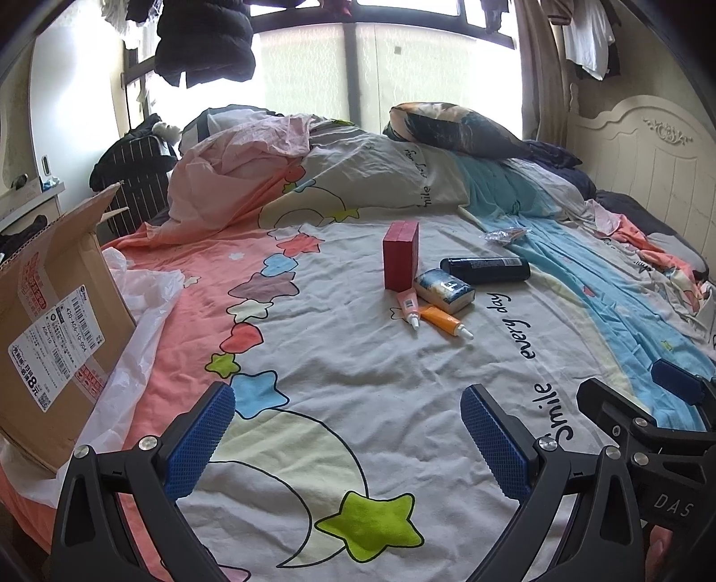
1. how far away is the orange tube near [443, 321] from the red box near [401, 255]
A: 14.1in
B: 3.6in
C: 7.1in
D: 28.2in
B
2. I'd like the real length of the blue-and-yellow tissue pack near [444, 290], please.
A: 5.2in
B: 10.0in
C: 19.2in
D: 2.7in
D
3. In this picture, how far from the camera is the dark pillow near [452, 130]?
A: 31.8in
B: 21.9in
B
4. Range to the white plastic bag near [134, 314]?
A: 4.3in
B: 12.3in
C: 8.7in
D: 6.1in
B
